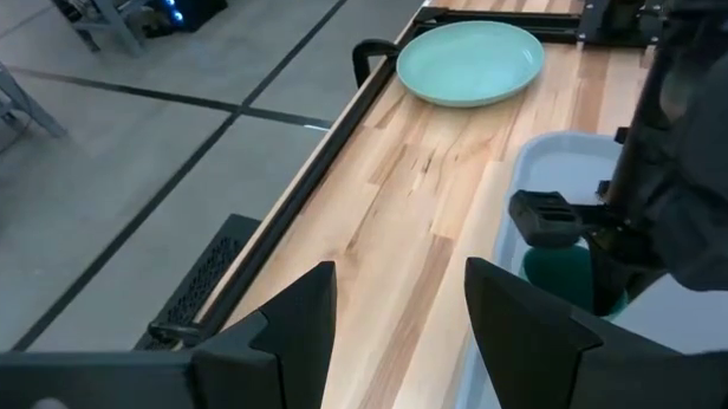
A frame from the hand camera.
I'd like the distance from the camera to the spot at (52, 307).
About 169.1 centimetres from the camera.
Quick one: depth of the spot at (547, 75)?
Its depth is about 65.9 centimetres.
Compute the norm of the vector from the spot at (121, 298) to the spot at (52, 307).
~33.9 centimetres
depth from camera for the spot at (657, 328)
It's roughly 37.7 centimetres from the lens.
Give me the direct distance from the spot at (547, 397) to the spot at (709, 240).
I get 20.8 centimetres.
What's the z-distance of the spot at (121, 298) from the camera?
Roughly 165.5 centimetres.
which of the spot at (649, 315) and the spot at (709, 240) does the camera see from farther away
The spot at (649, 315) is further away.
